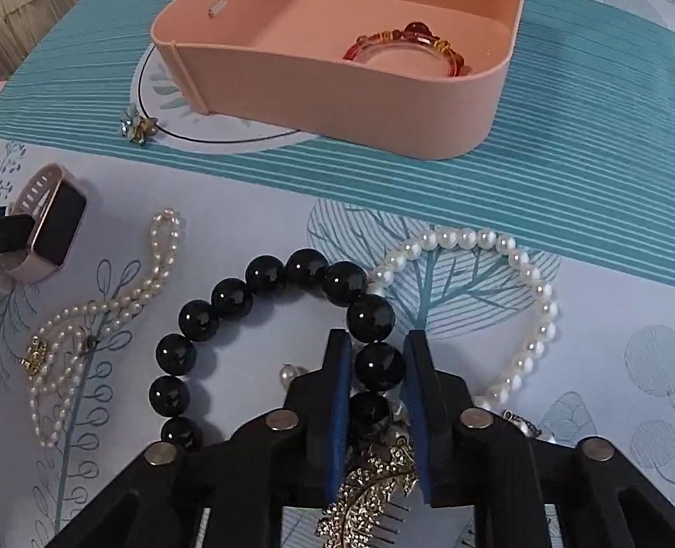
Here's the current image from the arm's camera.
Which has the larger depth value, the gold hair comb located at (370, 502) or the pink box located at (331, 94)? It's the pink box.
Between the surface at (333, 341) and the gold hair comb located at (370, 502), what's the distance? About 5.6 centimetres, straight-line.
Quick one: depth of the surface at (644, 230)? I'd estimate 13.6 centimetres.
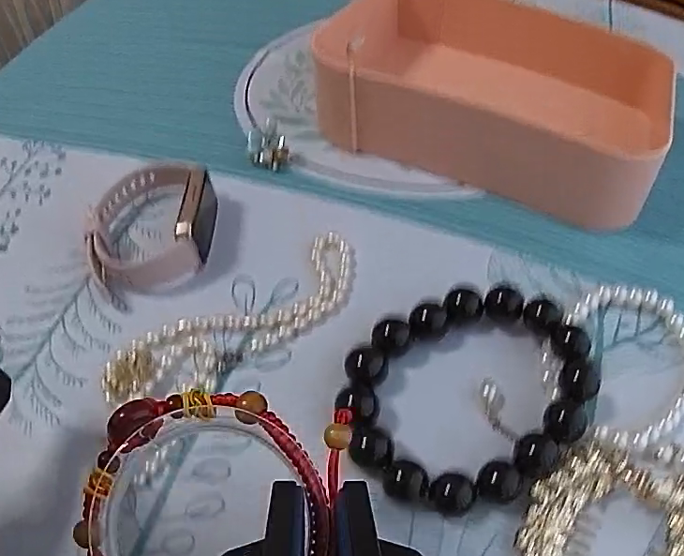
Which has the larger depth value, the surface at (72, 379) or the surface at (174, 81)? It's the surface at (174, 81).
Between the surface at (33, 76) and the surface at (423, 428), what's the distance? About 38.8 centimetres, straight-line.
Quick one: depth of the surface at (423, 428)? I'd estimate 19.2 centimetres.
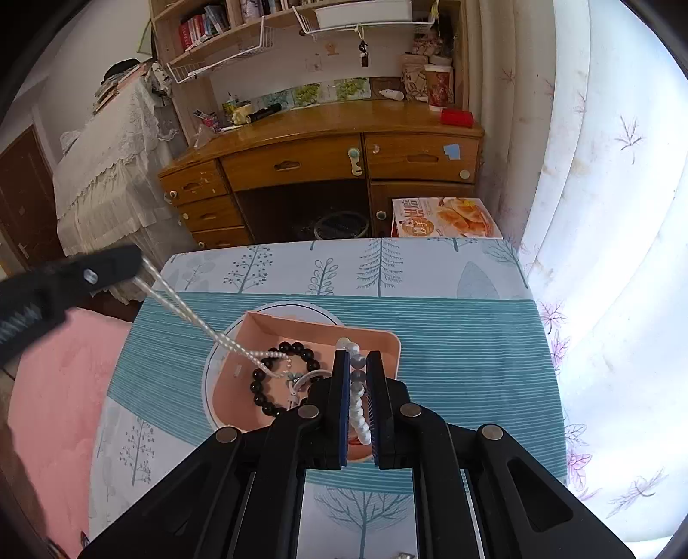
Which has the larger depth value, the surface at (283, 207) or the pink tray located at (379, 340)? It's the surface at (283, 207).
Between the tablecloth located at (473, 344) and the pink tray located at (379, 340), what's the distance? About 11.5 centimetres, straight-line.
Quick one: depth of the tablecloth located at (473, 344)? I'd estimate 28.3 centimetres.
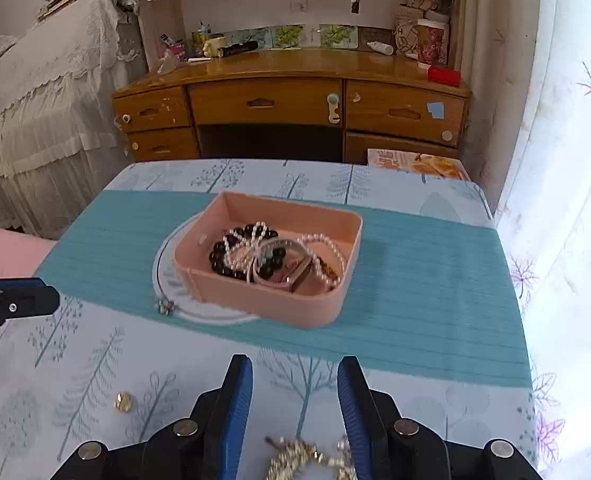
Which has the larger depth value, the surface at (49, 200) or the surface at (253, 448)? It's the surface at (49, 200).
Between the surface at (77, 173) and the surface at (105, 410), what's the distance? About 126.5 centimetres, straight-line.
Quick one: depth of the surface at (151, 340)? I'd estimate 29.7 centimetres.
